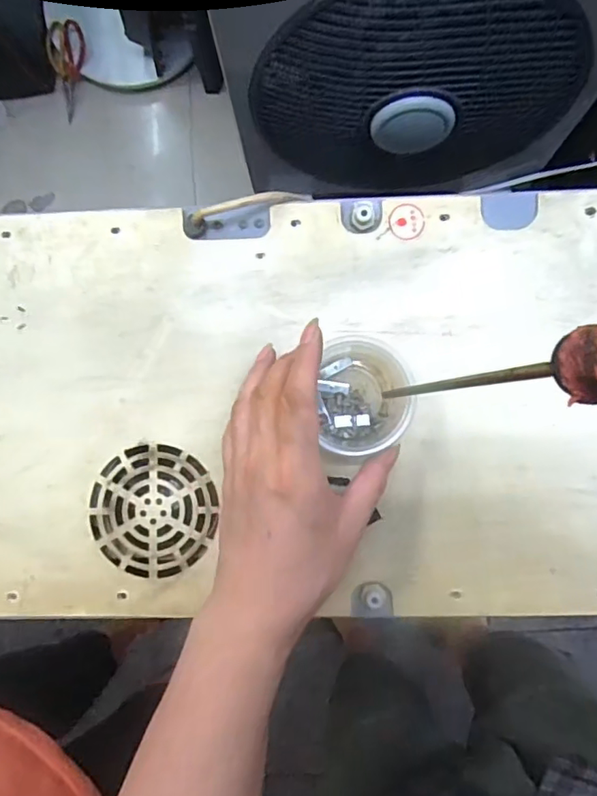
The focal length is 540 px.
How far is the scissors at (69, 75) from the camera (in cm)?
114.8
